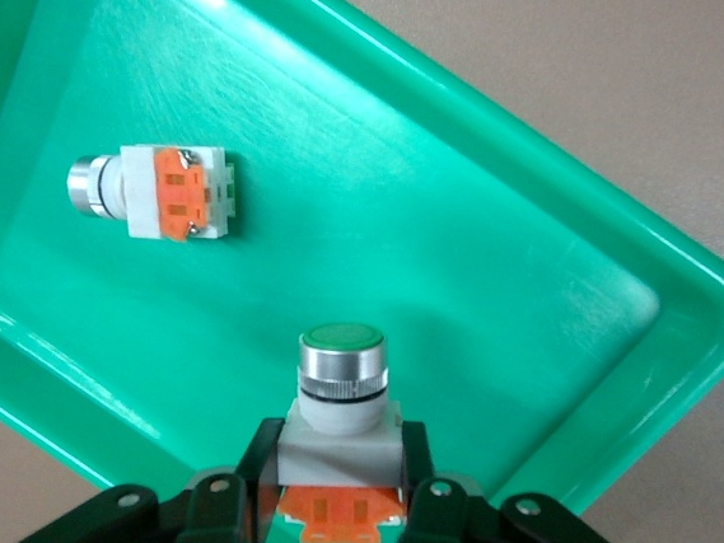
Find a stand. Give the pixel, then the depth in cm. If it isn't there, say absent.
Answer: absent
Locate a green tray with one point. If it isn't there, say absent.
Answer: (573, 289)
